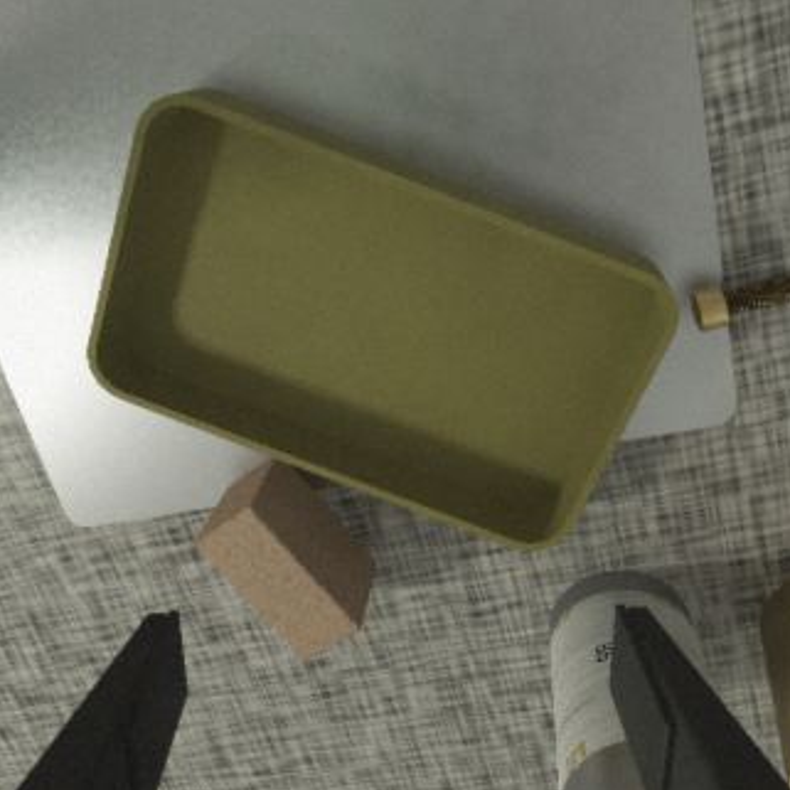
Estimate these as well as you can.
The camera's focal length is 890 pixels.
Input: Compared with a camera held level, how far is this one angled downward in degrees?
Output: 66 deg.
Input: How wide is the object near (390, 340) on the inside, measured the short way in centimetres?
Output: 11 cm.
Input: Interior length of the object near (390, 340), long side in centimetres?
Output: 19 cm.
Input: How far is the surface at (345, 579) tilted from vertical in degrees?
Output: 0 deg.
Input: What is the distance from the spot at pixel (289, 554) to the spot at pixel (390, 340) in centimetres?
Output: 9 cm.
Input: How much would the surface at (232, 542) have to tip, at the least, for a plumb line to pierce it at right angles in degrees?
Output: 0 deg.
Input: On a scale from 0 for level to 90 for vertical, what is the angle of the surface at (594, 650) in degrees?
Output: 90 deg.
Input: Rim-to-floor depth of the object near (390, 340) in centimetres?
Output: 3 cm.
